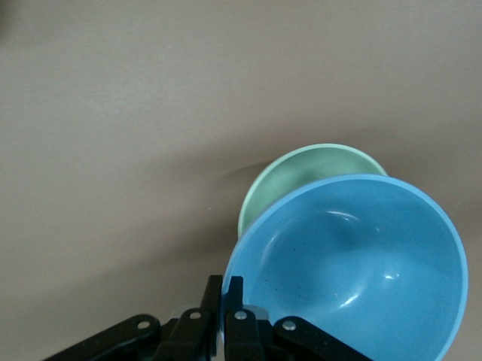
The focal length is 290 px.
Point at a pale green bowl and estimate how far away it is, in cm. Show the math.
Pixel: (301, 173)
Edge pixels: (241, 205), (364, 152)
Apparent span = sqrt((364 - 241)^2 + (205 - 152)^2) = 134 px
Physical span ≈ 10.6 cm
Distance from the camera = focal length * physical span / apparent span = 290 * 10.6 / 134 = 22.9 cm
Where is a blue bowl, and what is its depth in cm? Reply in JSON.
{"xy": [354, 263], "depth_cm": 18.7}
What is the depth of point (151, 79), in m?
0.24
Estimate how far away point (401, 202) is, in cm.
16.0
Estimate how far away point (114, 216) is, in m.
0.27
